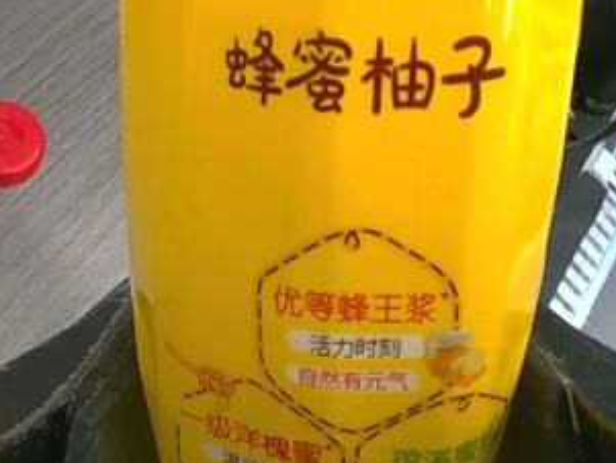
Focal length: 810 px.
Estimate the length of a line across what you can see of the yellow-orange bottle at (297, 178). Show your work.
Real size ≈ 4.5 cm
Endpoints: (127, 178), (555, 178)
Size in pixels = 555 - 127 = 428 px
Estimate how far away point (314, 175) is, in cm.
7.7
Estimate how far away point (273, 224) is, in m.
0.079
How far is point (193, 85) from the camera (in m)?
0.077
